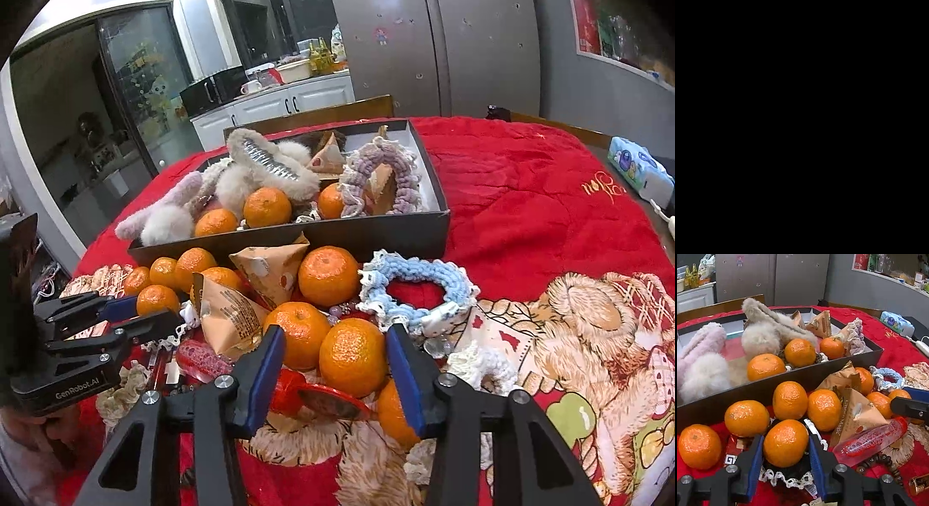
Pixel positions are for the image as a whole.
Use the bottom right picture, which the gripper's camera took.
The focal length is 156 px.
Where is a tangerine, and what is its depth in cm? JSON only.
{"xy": [785, 443], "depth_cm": 10.0}
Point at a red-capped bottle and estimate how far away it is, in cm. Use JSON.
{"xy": [870, 441], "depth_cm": 12.3}
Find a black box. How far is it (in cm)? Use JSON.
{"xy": [739, 396], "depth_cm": 13.6}
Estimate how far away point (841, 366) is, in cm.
18.1
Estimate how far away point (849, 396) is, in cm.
12.8
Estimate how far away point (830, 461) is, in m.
0.084
